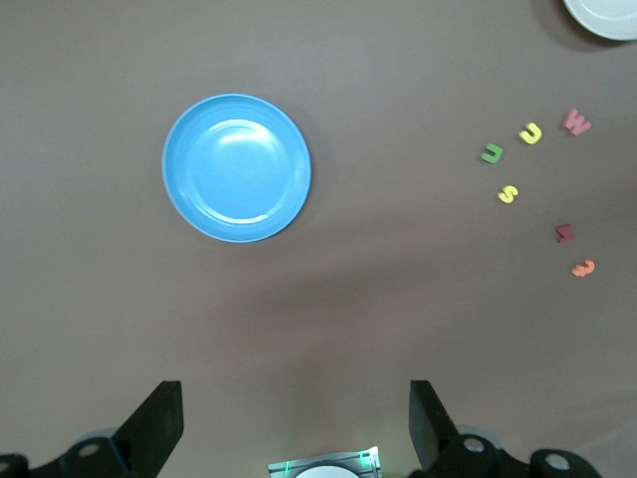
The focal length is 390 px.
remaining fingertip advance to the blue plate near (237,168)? Around 38.4 cm
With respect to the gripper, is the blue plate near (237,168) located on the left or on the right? Left
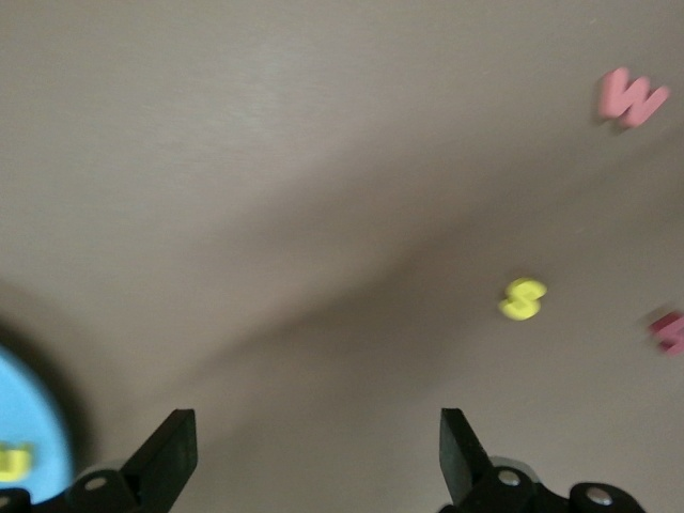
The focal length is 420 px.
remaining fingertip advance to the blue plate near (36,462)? Around 8.6 cm
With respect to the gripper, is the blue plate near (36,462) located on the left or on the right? Left
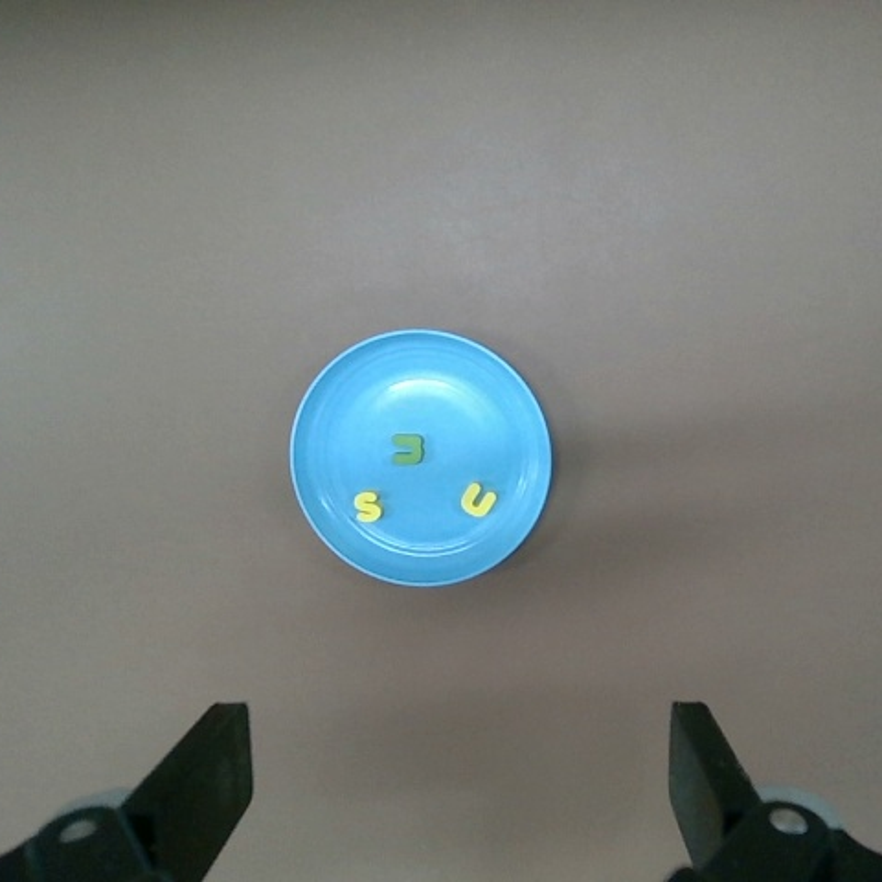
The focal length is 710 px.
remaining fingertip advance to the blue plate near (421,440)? Around 39.2 cm
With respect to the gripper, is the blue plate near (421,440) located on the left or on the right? Left
